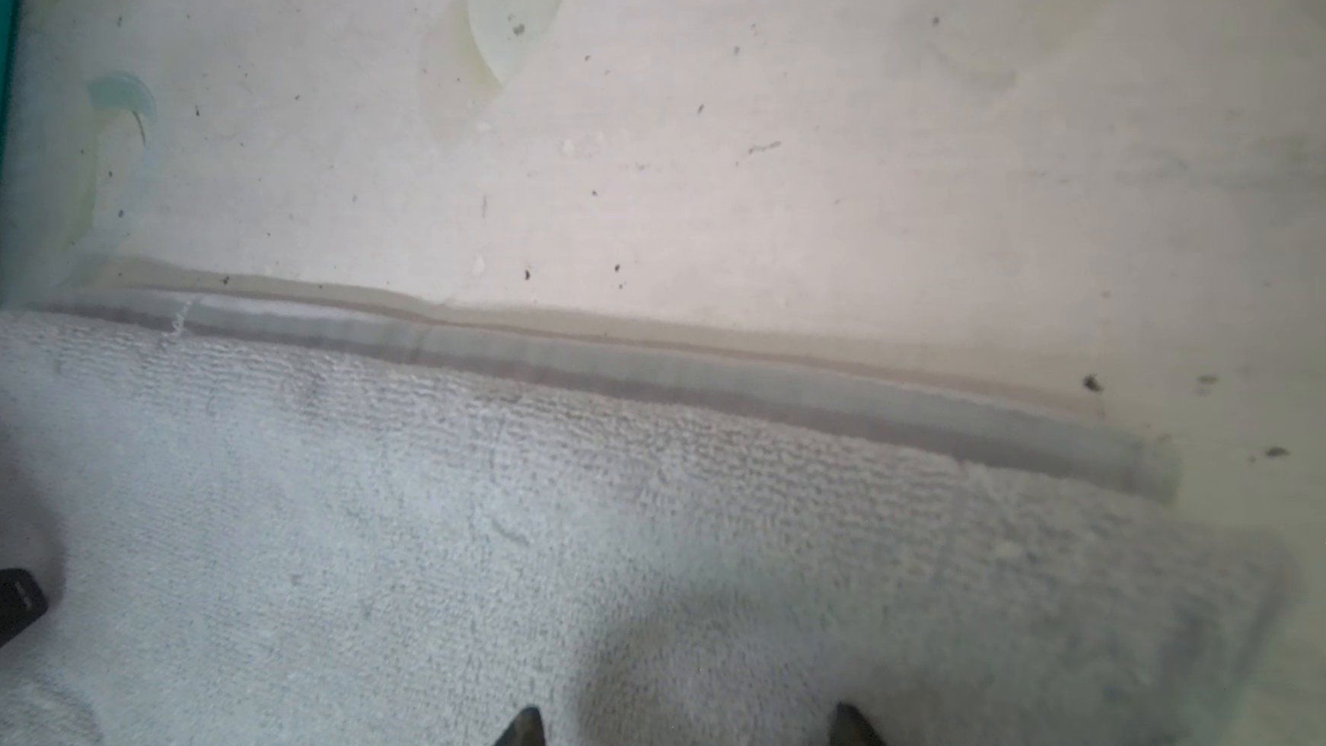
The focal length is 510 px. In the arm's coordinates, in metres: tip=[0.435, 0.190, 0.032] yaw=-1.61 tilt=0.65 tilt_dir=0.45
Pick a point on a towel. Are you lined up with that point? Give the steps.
Towel: pixel (342, 554)
Going straight down, the gripper lands at: (686, 728)
Offset right in the image ≈ -0.084 m
Offset up in the image ≈ 0.029 m
Image right, in the arm's axes = (cos(yaw), sin(yaw)) = (cos(-1.61), sin(-1.61)) = (-0.039, -0.999)
Image up, in the arm's axes = (-sin(yaw), cos(yaw)) = (0.999, -0.039)
Move = offset right * image right + offset up * image up = -0.084 * (-0.039, -0.999) + 0.029 * (0.999, -0.039) = (0.032, 0.083) m
Target = tip + move = (0.435, 0.190) + (0.032, 0.083) = (0.467, 0.273) m
Length of the move = sqrt(0.032^2 + 0.083^2) = 0.089 m
Lined up (within 0.02 m)? 0.089 >= 0.02, so no
